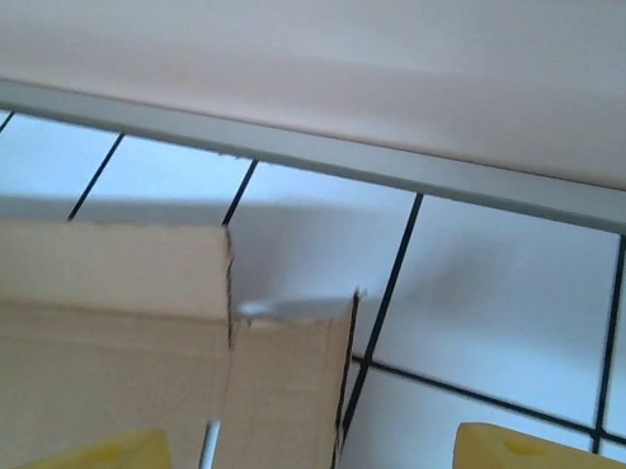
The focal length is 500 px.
Question: What is the true 3D distance from the surface at (89, 359) to the surface at (269, 189)? Reply in plain English.
Answer: My estimate is 135 millimetres.

Question: Is the surface at (269, 189) less than 100 millimetres from the camera?
Answer: No.

Question: How far away does the surface at (199, 251) sit from the point where this was shot? Reply in plain English.
Answer: I'd say 243 millimetres.

Question: Measured from the camera, is the surface at (108, 99) farther than the surface at (89, 359)?
Answer: Yes.

Question: Compared with the surface at (221, 349), is the surface at (229, 186) closer to the camera?
Answer: No.

